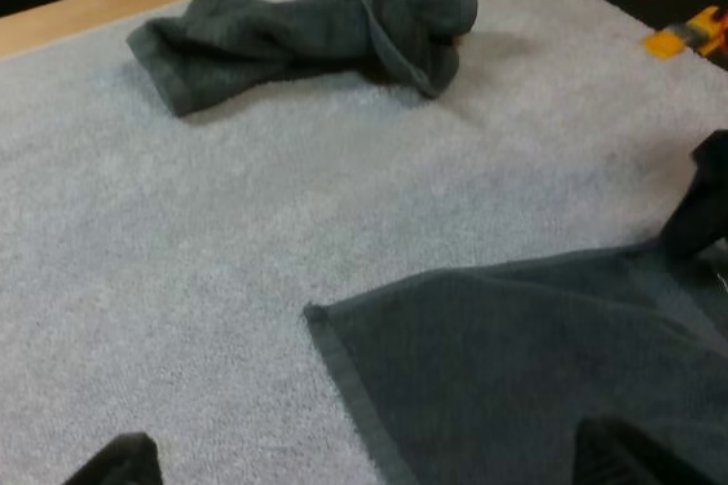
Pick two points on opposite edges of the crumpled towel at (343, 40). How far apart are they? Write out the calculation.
True span ≈ 26.4 cm
Endpoints: (134, 56), (468, 31)
Span in the image = √((468 - 134)² + (56 - 31)²) = 335 px
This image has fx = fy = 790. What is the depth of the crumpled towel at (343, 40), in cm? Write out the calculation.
Distance = focal length × true span / span in the image = 790 × 26.4 / 335 = 62.3 cm
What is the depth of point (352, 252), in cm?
49.2
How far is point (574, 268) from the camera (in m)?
0.494
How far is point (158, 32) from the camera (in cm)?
55.5
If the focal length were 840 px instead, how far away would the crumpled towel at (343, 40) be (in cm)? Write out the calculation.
Distance = focal length × true span / span in the image = 840 × 26.4 / 335 = 66.2 cm
